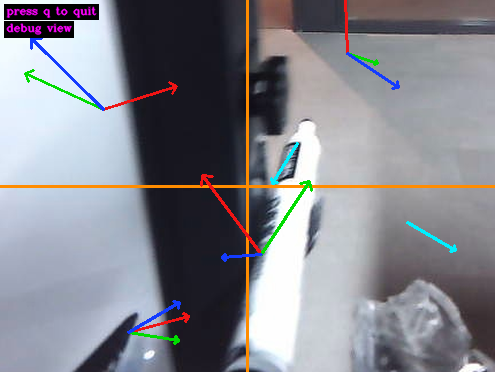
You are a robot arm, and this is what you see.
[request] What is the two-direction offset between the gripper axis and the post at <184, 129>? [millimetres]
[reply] Left by 24 mm; up by 2 mm.
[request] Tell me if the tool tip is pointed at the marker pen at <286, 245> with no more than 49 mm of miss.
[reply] Yes.
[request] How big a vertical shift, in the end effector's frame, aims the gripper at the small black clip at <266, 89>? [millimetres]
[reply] Up by 12 mm.
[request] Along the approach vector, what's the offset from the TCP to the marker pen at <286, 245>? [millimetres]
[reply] Around 54 mm.
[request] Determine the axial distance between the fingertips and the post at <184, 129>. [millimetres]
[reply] Around 60 mm.
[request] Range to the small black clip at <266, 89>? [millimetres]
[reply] Around 145 mm.
